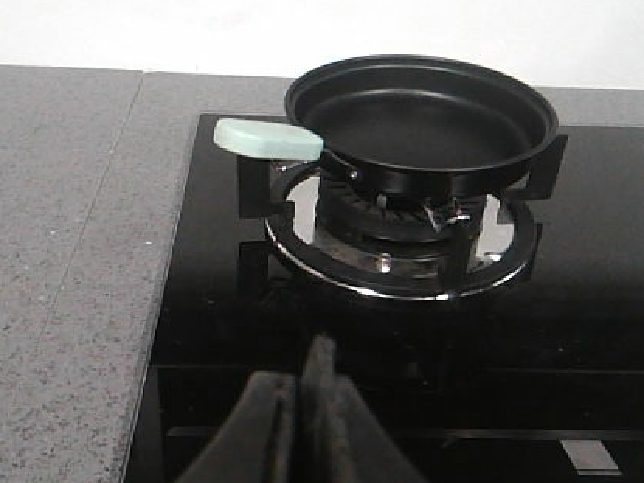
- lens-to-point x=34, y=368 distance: 38.5 centimeters.
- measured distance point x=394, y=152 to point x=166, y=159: 19.4 centimeters.
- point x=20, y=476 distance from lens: 33.0 centimeters.
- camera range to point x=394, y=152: 48.5 centimeters.
